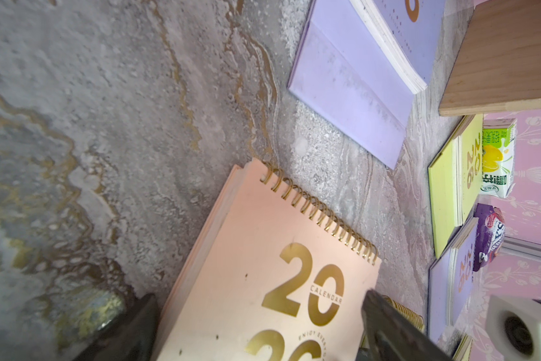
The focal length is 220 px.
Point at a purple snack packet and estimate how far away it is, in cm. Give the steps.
Pixel: (491, 228)
Endpoints: (488, 262), (489, 205)
Apparent size = √((489 - 488)² + (262 - 205)²) = 57 px
Real size ≈ 11.9 cm
Distance = focal length × real size / apparent size = 220 × 11.9 / 57 = 45.9 cm
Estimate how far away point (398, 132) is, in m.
0.206
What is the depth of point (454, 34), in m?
0.290
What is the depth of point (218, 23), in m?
0.102
